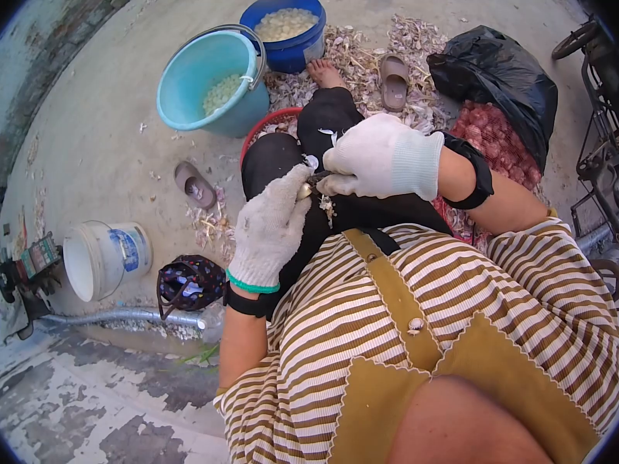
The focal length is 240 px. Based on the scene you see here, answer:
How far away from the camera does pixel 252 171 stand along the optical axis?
0.412 meters

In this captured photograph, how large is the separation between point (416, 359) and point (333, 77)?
780 millimetres

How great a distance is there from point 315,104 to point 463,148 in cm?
26.9

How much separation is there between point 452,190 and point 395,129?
77mm

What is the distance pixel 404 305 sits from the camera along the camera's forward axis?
0.592ft

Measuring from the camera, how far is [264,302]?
0.289 metres

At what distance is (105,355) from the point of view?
826 mm

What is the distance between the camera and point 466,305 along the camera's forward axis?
15.3 cm

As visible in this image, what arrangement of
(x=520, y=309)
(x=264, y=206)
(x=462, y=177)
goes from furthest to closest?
1. (x=264, y=206)
2. (x=462, y=177)
3. (x=520, y=309)

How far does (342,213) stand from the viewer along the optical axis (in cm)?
40.6

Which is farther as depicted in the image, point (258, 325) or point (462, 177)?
point (258, 325)

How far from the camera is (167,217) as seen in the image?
2.845 feet

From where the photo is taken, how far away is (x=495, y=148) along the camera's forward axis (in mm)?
509

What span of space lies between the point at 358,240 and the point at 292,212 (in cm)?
11.5

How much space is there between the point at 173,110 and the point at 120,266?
0.595 m

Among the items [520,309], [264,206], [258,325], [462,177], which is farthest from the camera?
[258,325]

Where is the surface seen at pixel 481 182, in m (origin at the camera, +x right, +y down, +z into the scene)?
(0.155, -0.045, 0.171)

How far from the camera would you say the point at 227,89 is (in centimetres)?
70.7

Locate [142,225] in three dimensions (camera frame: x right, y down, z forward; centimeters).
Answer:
(-75.8, -3.4, 88.8)

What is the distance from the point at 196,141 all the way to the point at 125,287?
0.823 metres

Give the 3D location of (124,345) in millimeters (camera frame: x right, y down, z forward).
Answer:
(-1052, 647, 931)

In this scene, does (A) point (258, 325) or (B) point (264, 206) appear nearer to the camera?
(B) point (264, 206)
